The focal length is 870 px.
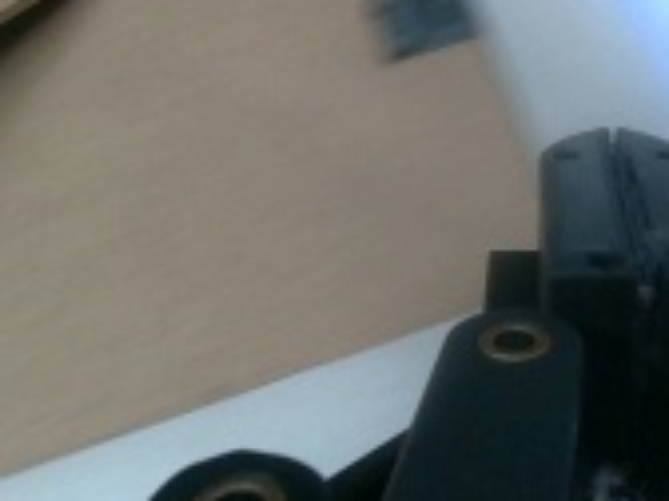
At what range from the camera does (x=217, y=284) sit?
0.151m

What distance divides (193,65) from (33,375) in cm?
6.8

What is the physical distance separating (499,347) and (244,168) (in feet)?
0.331

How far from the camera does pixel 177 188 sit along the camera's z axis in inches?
6.60

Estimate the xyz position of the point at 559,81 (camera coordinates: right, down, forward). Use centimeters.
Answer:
(4.2, -3.2, 15.7)

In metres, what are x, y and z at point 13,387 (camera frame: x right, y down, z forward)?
(-0.045, 0.020, 0.142)

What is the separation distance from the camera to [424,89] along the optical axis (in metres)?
0.164

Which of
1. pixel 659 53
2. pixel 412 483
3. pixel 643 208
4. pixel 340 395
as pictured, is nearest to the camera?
pixel 412 483

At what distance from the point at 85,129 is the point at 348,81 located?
51mm

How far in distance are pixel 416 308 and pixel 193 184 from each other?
53 mm

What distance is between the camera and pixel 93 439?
5.20 inches

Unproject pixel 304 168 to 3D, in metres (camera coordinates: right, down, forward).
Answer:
(-0.005, -0.015, 0.164)

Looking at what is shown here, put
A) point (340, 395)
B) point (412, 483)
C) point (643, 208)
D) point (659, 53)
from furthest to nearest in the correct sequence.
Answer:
point (659, 53)
point (340, 395)
point (643, 208)
point (412, 483)

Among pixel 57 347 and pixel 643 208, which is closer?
pixel 643 208

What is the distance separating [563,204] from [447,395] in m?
0.030

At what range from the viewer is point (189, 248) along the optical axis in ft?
0.516

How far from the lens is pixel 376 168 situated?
159 mm

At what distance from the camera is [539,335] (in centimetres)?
7.2

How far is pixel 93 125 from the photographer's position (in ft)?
0.586

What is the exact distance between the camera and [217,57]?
179 mm

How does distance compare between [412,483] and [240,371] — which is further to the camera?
[240,371]

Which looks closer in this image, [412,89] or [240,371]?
[240,371]
